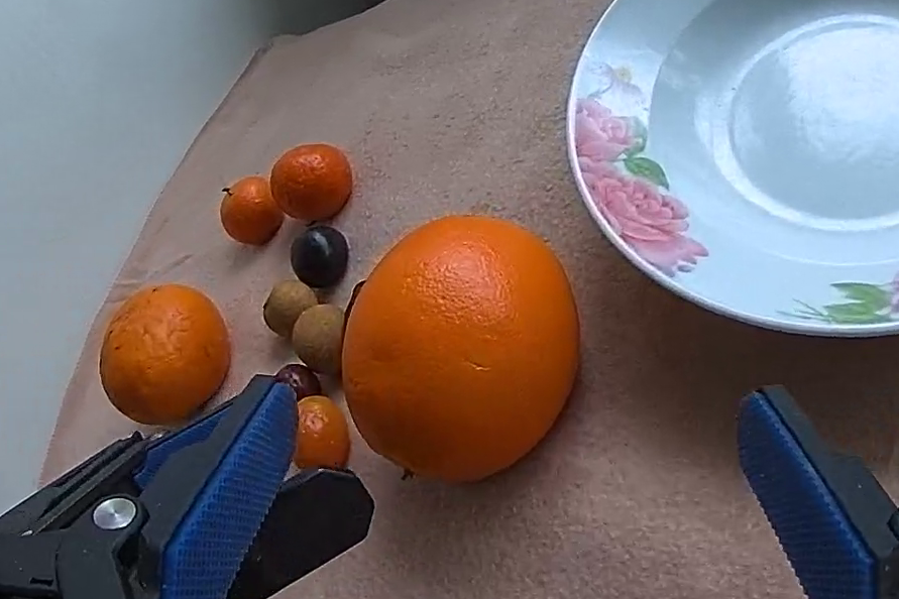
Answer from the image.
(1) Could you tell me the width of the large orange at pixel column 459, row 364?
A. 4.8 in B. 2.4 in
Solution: B
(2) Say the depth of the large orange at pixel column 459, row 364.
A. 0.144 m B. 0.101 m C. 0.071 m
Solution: A
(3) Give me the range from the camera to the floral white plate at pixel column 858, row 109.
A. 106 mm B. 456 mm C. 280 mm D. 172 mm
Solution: D
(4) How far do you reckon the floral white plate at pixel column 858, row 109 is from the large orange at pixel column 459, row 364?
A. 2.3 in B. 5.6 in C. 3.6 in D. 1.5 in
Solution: B
